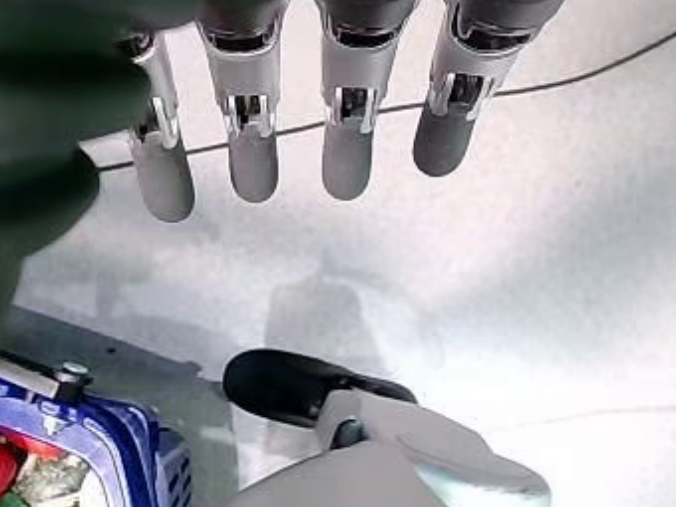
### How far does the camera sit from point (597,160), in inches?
24.2 in

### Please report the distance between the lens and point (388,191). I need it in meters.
0.623 m

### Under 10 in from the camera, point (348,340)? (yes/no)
No

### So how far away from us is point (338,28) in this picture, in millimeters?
136 mm

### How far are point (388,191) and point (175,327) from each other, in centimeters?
24.5 cm

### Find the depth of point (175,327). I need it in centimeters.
59.7 cm

